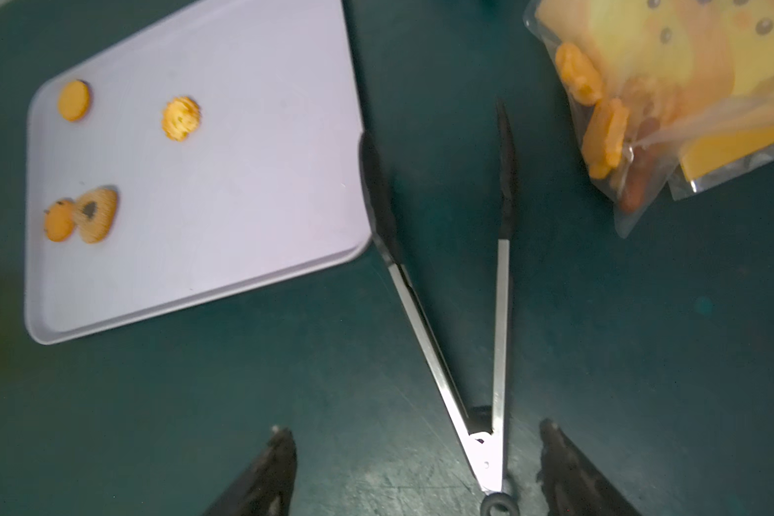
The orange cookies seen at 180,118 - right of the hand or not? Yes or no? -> no
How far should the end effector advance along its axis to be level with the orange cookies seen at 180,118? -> 0.294 meters
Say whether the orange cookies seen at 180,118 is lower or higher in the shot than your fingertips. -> higher
